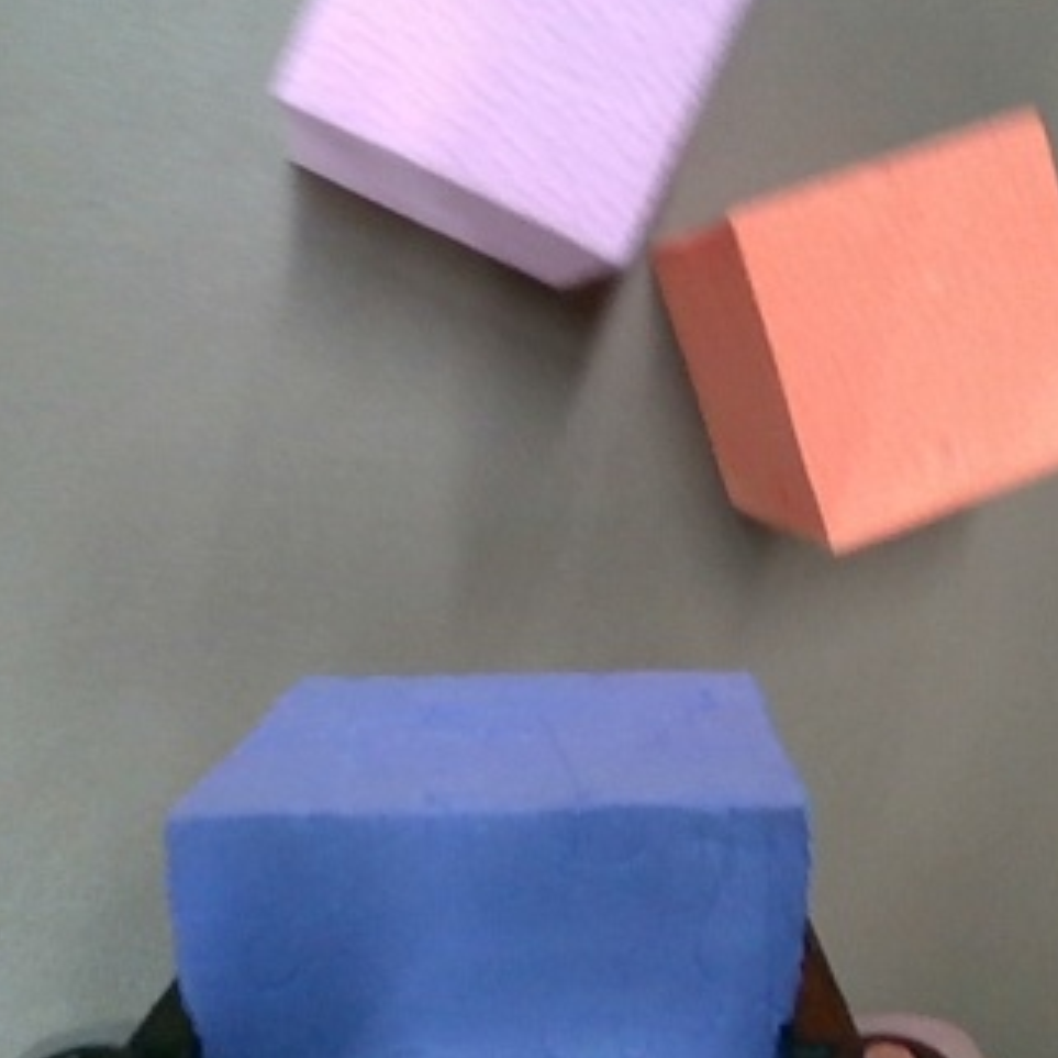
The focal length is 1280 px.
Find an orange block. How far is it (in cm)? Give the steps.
Pixel: (898, 327)
Opposite edges: (838, 174), (954, 510)
Span in pixels = √((954 − 838)² + (510 − 174)²) = 355 px
Actual span ≈ 6.3 cm
Distance from the camera = focal length × actual span / span in pixels = 1280 × 6.3 / 355 = 22.7 cm
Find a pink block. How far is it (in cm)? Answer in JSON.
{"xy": [525, 8], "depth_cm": 20.0}
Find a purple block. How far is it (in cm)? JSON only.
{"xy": [489, 927], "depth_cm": 12.1}
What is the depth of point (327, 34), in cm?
19.5
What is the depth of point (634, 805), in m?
0.12
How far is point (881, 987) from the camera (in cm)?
29.9
